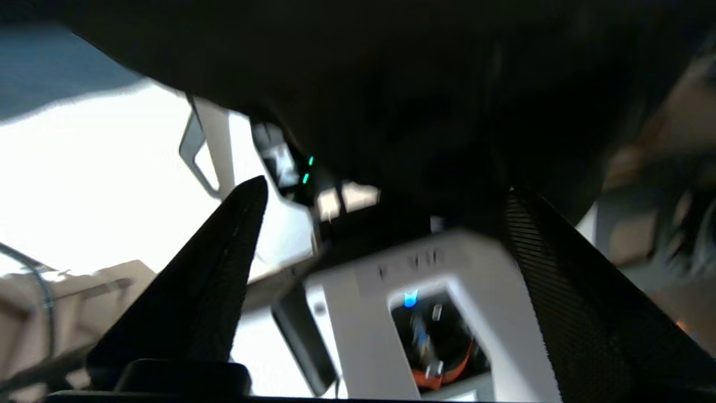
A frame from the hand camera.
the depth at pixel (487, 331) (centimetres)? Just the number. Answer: 25.8
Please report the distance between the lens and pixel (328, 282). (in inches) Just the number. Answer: 13.2
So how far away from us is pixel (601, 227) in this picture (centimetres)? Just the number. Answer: 37.2
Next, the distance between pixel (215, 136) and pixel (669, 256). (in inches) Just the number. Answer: 27.4
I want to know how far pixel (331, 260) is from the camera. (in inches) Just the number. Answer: 14.2
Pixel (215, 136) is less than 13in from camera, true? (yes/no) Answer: No
